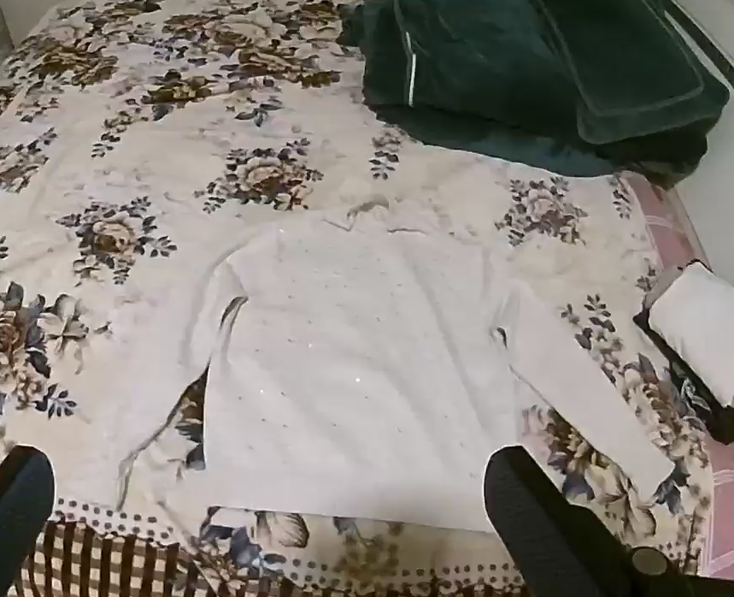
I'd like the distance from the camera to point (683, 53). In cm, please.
105.4 centimeters

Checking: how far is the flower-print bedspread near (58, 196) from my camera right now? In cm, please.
97.1 centimeters

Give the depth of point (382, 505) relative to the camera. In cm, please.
72.8 centimeters

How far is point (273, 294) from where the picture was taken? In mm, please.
882 millimeters

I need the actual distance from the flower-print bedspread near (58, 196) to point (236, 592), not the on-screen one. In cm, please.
87.0 centimeters

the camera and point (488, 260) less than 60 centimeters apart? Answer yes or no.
no

